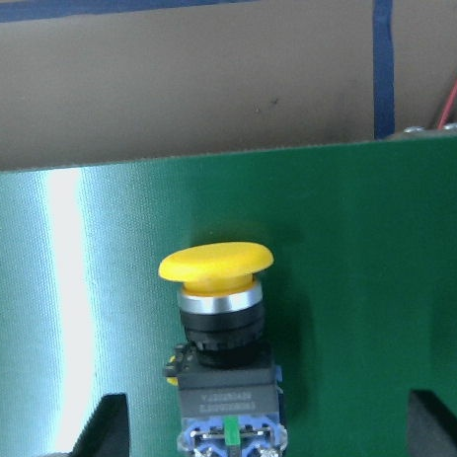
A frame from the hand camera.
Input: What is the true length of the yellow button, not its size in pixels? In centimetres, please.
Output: The true length of the yellow button, not its pixel size, is 4.0 cm.
